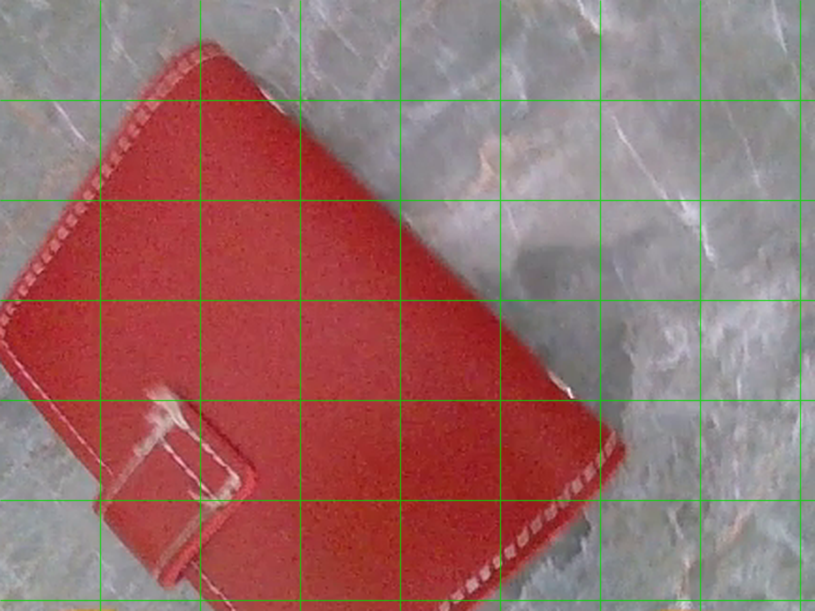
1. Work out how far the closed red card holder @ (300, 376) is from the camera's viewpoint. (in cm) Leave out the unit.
12.8
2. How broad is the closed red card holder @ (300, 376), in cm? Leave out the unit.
10.3
